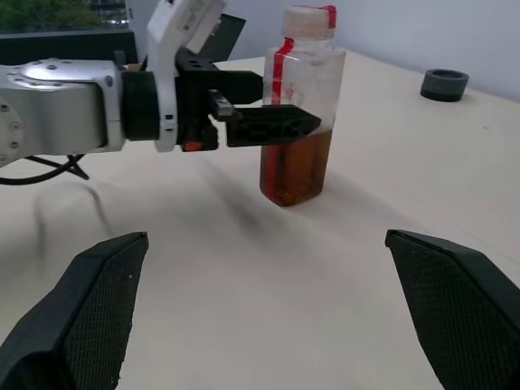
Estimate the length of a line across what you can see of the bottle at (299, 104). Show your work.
True span ≈ 6.0 cm
Opposite edges: (264, 99), (336, 110)
Span in the image = √((336 − 264)² + (110 − 99)²) = 73 px
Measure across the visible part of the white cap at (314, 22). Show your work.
True span ≈ 3.8 cm
Opposite edges: (283, 22), (335, 22)
Span in the image = 335 − 283 = 52 px
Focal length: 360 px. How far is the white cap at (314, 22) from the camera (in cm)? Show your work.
Depth = focal length × true span ÷ span in the image = 360 × 3.8 ÷ 52 = 26.3 cm
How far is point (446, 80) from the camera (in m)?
0.532
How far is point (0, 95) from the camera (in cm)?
21.1
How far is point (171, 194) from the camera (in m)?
0.350
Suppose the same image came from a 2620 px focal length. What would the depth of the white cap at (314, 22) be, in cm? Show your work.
Depth = focal length × true span ÷ span in the image = 2620 × 3.8 ÷ 52 = 191.5 cm
